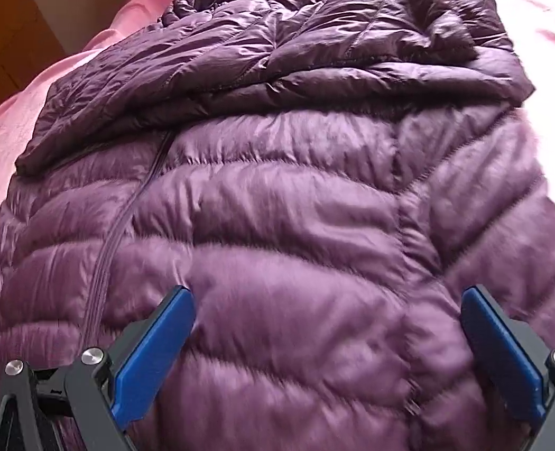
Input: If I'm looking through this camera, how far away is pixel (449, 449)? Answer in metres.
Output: around 0.075 m
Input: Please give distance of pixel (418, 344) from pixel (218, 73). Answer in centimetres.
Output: around 19.6 cm
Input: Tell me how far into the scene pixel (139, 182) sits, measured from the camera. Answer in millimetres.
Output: around 195 mm
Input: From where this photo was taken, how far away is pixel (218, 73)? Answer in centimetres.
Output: around 20.1 cm
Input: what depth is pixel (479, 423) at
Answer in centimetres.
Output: around 7.5 cm
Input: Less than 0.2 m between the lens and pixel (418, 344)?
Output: yes
